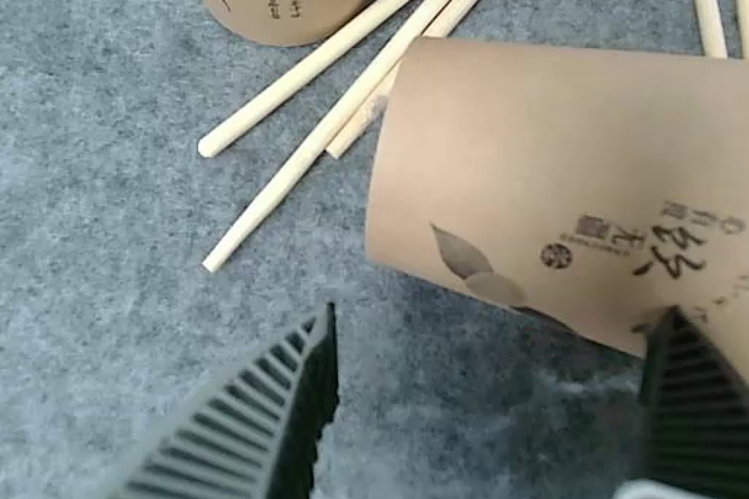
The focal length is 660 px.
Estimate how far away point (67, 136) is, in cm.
16.7
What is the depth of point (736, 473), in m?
0.076
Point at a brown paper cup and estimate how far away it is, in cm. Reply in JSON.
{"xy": [590, 190], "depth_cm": 11.2}
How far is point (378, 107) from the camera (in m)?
0.172
